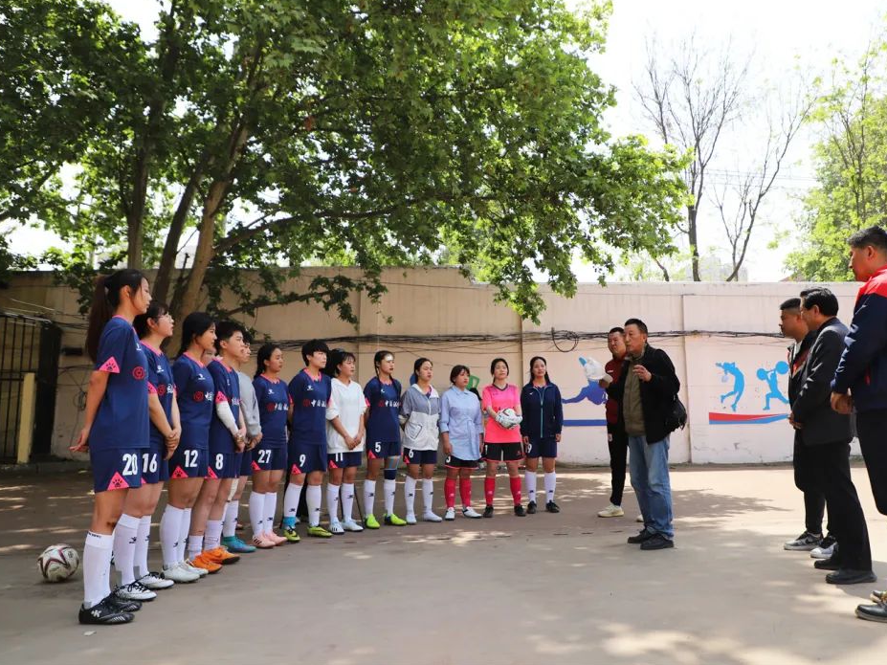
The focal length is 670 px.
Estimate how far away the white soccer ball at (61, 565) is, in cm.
466.4
